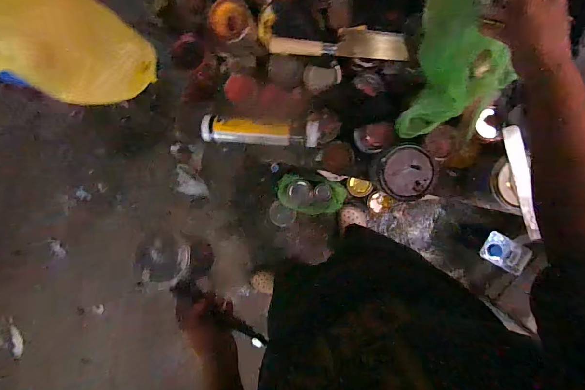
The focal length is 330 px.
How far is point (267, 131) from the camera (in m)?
0.601
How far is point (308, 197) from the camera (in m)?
1.323
